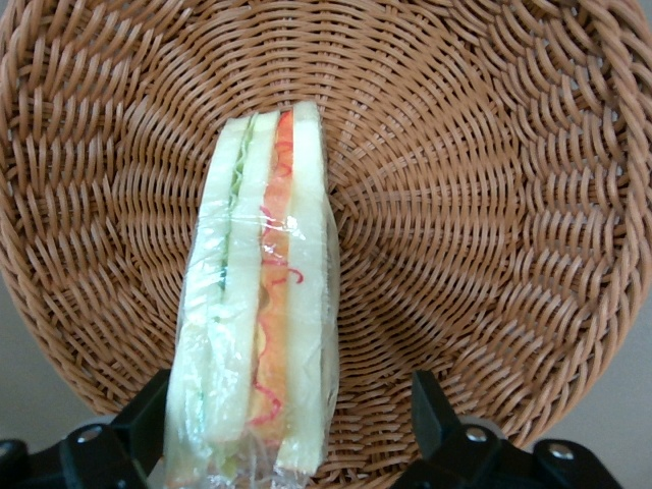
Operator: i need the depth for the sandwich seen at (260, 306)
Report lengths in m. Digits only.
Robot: 0.131
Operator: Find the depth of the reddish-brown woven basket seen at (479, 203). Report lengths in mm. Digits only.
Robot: 200
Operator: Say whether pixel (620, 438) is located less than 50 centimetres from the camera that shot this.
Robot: yes
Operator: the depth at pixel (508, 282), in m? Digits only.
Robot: 0.206
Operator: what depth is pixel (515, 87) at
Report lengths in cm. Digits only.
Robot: 18.0
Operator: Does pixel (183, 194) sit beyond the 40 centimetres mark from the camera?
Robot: no
